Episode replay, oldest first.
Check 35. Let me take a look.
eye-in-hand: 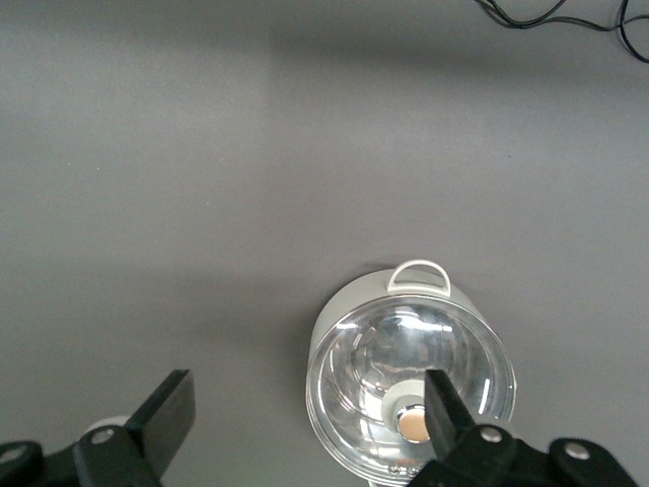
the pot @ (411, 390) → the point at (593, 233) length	355 mm
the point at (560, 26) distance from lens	503 mm
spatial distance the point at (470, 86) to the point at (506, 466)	522 mm
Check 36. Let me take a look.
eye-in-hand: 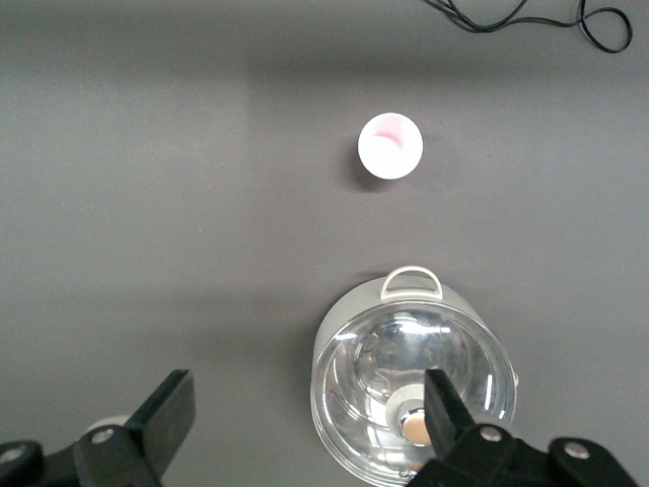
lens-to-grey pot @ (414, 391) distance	424 mm
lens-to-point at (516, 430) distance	603 mm
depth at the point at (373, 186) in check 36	556 mm
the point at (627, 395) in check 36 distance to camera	588 mm
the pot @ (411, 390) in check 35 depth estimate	413 mm
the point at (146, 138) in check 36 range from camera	555 mm
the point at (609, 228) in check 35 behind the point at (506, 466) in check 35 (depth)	448 mm
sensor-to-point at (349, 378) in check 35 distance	548 mm
